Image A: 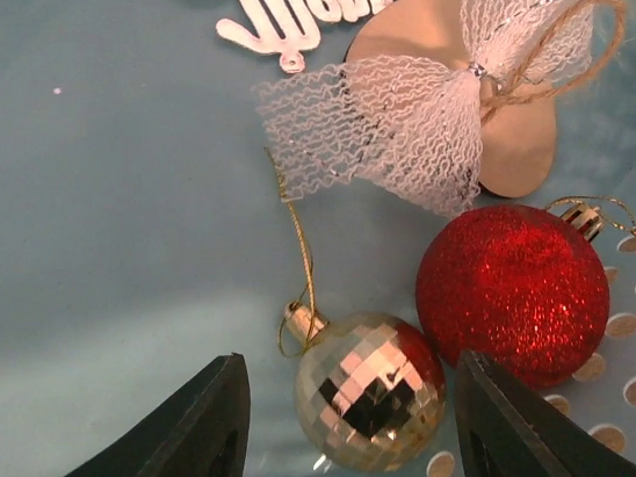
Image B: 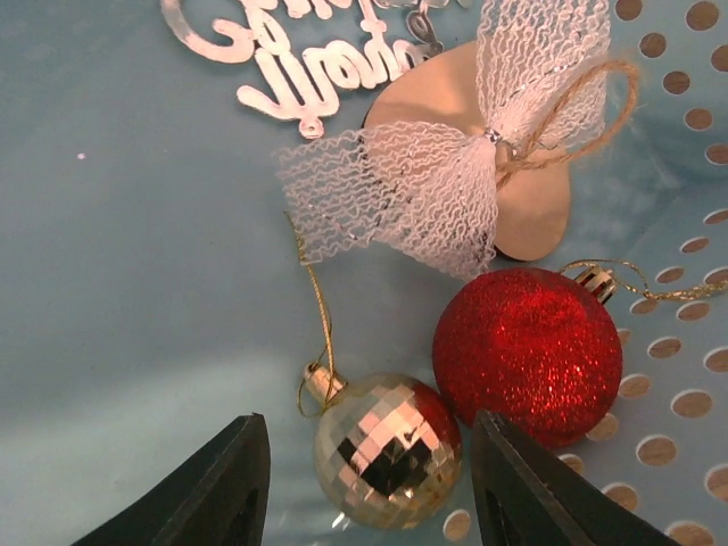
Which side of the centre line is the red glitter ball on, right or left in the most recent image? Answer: Right.
